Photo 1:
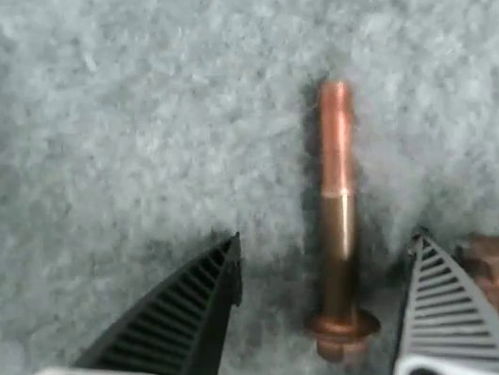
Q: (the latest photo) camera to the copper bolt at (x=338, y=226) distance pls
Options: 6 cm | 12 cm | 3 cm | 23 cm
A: 12 cm
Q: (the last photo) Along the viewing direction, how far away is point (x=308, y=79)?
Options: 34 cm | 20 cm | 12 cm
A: 12 cm
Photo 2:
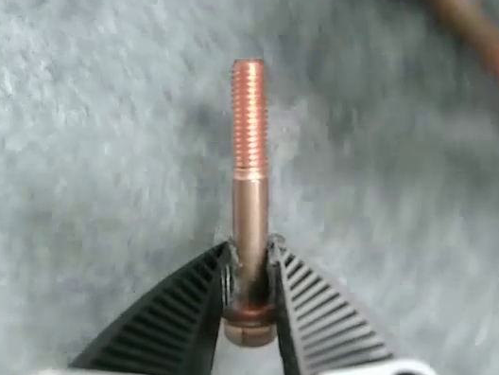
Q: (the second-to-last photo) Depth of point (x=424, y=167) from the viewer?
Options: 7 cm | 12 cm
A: 12 cm
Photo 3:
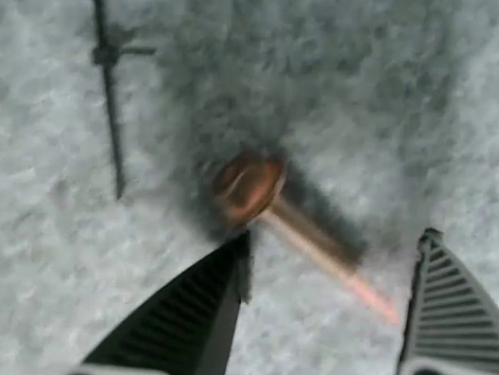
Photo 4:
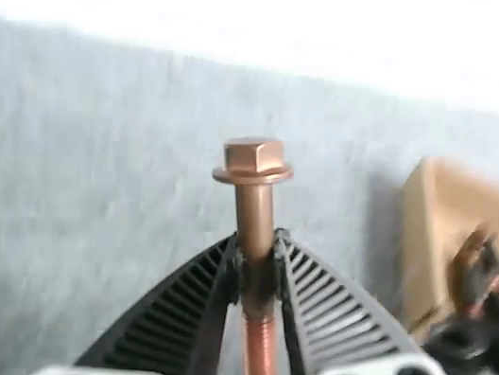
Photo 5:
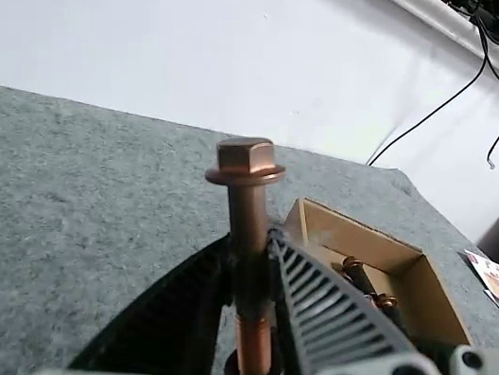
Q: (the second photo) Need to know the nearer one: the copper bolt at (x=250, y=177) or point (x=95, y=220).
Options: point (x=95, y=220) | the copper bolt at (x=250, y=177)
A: the copper bolt at (x=250, y=177)
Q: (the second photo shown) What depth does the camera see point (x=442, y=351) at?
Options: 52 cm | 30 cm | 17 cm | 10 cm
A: 17 cm
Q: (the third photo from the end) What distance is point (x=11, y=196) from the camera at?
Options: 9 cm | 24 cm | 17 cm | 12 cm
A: 12 cm
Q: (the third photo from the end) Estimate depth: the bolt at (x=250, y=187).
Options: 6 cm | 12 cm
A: 12 cm
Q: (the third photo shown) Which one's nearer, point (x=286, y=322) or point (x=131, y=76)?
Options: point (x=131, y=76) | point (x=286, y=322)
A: point (x=131, y=76)
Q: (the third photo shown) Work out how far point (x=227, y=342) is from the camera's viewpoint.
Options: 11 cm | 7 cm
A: 11 cm
